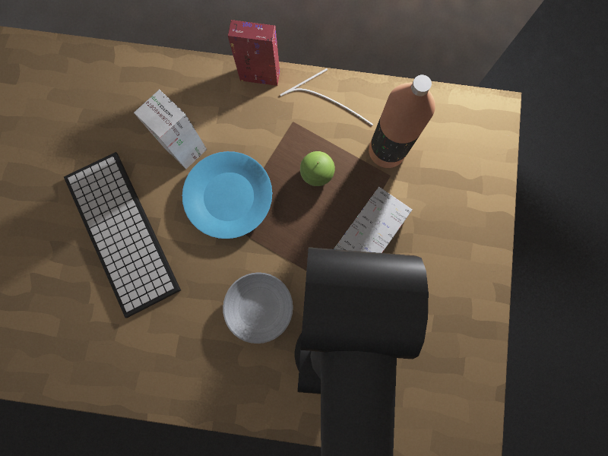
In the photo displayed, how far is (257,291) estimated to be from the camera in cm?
97.0

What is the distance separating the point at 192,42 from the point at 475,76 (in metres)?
0.902

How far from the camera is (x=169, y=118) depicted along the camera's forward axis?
844 millimetres

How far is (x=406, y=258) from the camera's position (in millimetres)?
447

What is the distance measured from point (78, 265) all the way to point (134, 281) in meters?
0.141

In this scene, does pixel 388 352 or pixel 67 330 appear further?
pixel 67 330

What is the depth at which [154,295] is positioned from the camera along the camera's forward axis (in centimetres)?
95.6

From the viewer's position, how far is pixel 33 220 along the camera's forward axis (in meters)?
1.004

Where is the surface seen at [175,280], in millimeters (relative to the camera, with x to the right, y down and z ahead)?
(-282, 116, 970)

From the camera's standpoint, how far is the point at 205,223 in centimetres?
98.6

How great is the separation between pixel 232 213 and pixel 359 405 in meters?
0.633

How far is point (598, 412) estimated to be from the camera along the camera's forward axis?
5.058ft

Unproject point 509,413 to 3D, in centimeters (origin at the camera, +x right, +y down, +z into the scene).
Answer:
(71.9, 65.0, 154.1)

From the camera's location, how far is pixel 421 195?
1.014 meters

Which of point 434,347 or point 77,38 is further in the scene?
point 77,38

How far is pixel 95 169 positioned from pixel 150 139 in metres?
0.142

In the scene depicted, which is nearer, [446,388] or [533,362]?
[446,388]
